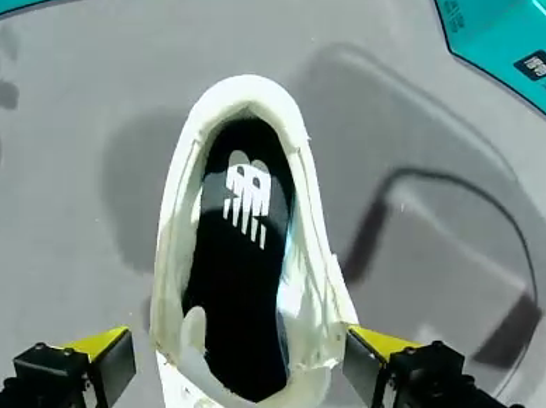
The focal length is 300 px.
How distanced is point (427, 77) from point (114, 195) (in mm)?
323

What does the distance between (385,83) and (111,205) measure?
26.7 cm

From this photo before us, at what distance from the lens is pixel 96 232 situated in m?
0.206

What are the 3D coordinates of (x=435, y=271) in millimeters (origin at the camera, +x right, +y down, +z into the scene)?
(159, 61, 253)

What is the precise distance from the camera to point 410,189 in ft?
0.828

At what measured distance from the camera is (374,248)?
0.243m

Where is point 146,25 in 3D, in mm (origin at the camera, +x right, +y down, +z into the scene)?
(-111, -170, 224)

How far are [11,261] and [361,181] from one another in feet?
1.054

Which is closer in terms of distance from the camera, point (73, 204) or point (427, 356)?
point (427, 356)

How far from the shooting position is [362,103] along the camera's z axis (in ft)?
0.821

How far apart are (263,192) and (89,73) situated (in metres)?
0.195

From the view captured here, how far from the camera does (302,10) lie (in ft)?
0.818

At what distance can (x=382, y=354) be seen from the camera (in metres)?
0.081

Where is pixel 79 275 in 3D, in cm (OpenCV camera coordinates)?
(-15.7, 5.7, 20.1)

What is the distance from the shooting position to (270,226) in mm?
183

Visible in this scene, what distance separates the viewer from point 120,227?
0.689 feet

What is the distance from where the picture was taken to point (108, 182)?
0.691 ft

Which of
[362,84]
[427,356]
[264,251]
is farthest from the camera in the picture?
[362,84]

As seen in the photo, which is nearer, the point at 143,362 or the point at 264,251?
the point at 264,251

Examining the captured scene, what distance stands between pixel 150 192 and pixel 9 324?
199 mm

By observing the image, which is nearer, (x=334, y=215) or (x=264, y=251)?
(x=264, y=251)

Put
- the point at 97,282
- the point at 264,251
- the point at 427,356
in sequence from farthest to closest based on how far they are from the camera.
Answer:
the point at 97,282 > the point at 264,251 > the point at 427,356

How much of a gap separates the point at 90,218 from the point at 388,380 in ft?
0.751
